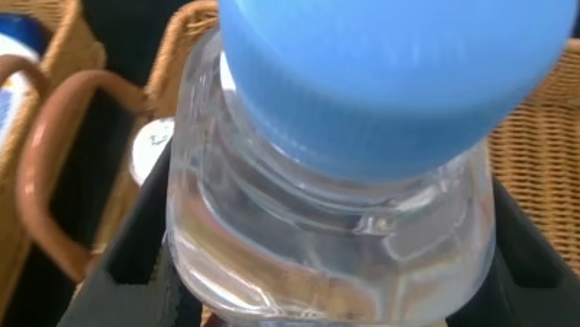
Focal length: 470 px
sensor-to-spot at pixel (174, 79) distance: 33.6 cm
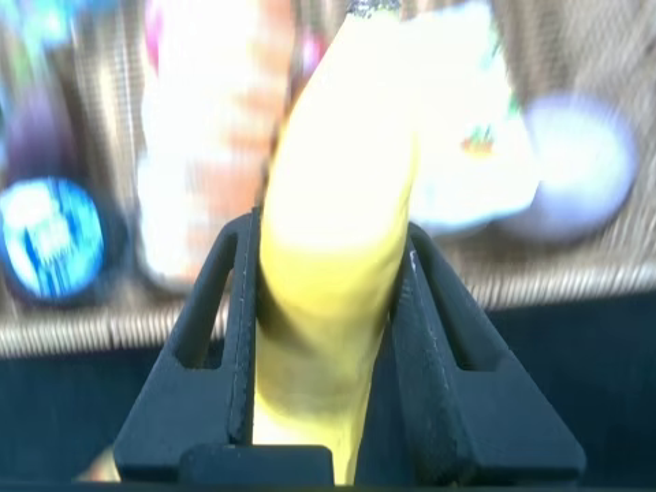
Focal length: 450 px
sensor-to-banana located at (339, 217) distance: 9.4 cm
